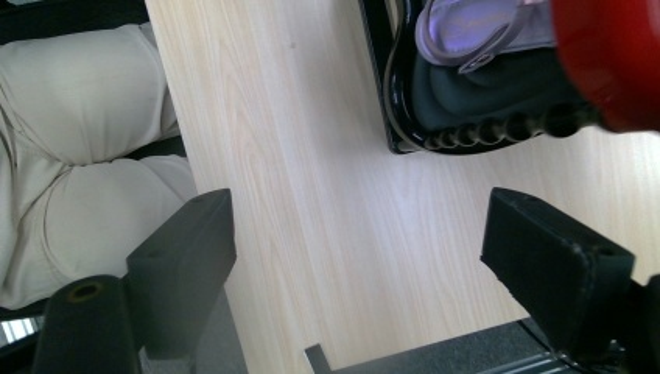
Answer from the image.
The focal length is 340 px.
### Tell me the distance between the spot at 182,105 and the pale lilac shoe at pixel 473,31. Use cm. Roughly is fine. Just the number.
31

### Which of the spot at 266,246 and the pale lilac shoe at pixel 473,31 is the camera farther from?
spot at 266,246

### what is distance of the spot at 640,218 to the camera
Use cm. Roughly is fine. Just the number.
43

